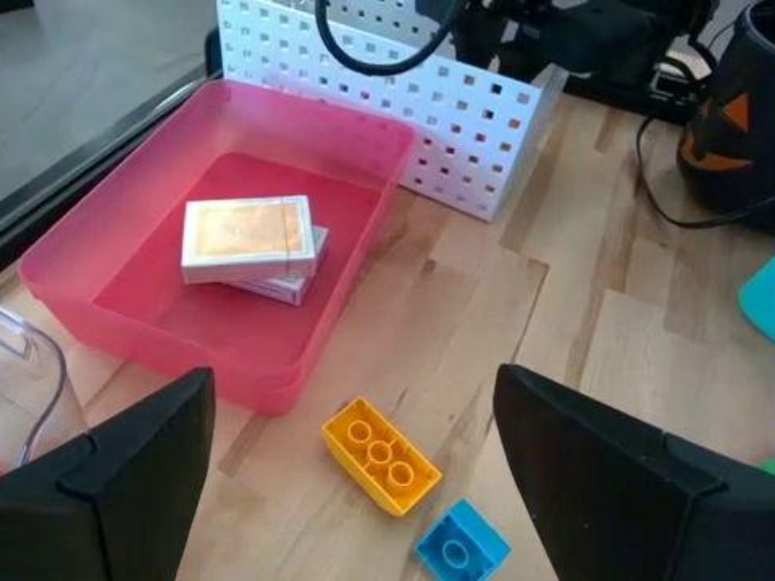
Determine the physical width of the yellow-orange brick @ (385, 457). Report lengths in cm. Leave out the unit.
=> 3.8
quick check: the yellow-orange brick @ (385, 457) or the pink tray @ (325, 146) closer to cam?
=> yellow-orange brick
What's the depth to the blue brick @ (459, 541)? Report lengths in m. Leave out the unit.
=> 0.255
